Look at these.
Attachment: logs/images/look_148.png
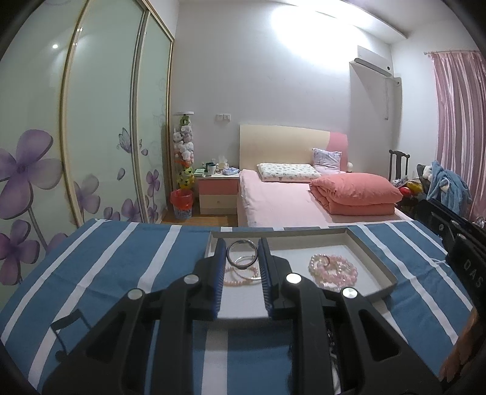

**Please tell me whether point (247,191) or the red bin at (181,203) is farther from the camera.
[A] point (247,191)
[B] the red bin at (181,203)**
[B]

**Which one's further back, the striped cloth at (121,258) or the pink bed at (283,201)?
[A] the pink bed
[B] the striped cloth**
[A]

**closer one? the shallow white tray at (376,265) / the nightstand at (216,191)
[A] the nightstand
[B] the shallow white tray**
[B]

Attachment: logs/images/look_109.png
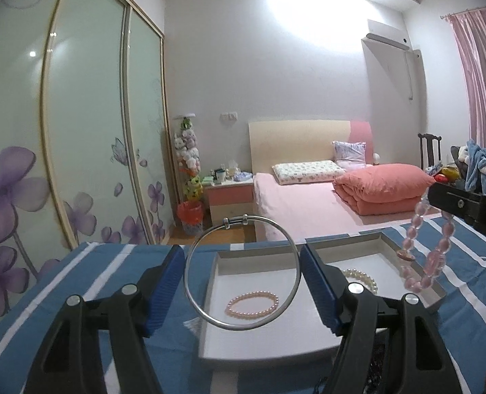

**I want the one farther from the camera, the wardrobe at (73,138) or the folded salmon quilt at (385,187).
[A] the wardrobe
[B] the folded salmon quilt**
[B]

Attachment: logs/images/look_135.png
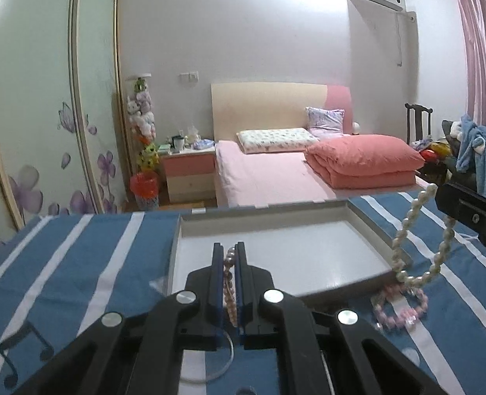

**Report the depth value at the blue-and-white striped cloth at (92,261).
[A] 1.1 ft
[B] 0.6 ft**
[A]

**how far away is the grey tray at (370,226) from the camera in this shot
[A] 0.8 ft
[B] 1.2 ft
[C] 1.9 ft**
[B]

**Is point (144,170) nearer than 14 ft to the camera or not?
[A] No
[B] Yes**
[B]

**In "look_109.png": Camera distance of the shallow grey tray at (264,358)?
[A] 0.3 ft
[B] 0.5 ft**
[B]

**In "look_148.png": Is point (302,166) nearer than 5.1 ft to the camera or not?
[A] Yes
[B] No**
[B]

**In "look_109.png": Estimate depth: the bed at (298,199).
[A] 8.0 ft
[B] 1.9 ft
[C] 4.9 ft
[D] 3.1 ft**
[C]

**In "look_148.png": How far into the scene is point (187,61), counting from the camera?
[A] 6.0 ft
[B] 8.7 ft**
[A]

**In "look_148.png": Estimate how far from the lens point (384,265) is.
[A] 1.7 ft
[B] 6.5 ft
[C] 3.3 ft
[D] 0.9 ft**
[D]

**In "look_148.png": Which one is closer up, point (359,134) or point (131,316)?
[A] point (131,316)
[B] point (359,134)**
[A]

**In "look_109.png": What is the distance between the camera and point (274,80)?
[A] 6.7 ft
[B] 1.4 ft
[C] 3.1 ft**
[A]

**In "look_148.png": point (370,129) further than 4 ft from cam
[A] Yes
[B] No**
[A]

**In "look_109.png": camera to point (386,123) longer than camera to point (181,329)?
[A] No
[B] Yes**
[B]

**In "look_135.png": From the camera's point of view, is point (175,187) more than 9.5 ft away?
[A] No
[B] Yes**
[A]

